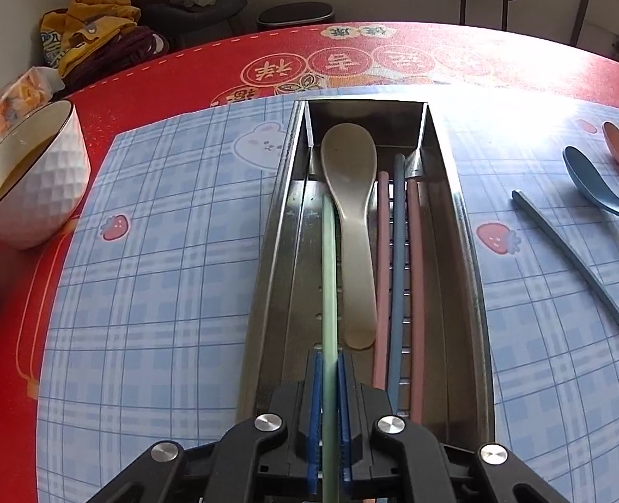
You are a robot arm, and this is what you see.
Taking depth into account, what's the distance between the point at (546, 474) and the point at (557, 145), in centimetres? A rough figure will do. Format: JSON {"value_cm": 26}
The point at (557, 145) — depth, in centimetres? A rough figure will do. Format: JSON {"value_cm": 23}
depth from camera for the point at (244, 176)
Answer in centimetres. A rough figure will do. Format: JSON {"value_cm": 23}
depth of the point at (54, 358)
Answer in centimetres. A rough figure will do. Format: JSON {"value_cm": 17}
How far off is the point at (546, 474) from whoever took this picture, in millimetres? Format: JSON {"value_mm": 107}
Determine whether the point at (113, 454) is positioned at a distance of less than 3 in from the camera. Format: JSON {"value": false}
